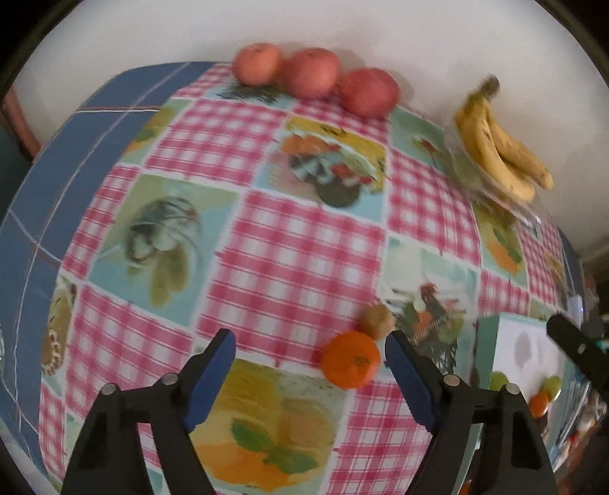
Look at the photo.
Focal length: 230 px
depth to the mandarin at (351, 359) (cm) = 13.3
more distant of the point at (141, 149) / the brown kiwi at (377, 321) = point at (141, 149)
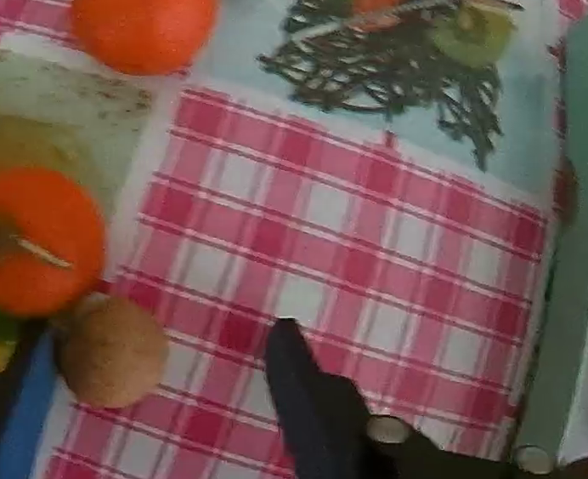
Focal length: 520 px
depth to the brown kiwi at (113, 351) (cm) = 10.8
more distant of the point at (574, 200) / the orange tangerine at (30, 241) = point at (574, 200)
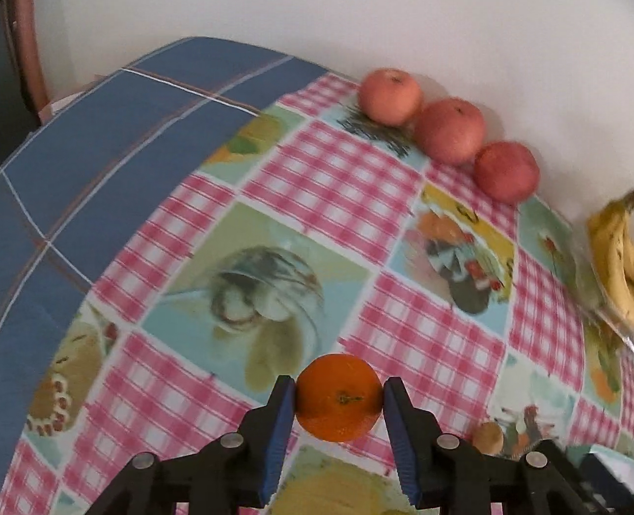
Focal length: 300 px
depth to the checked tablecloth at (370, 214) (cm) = 23.9
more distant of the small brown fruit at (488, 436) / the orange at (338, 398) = small brown fruit
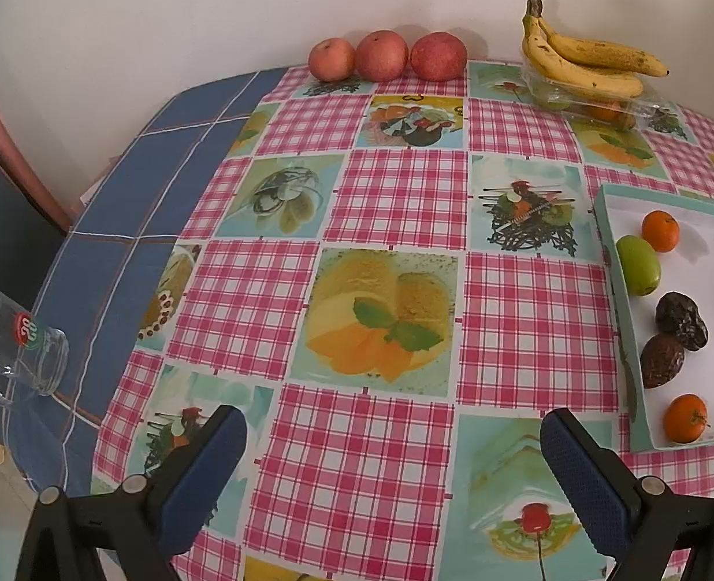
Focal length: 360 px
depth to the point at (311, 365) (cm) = 25.6
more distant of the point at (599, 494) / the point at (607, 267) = point at (607, 267)
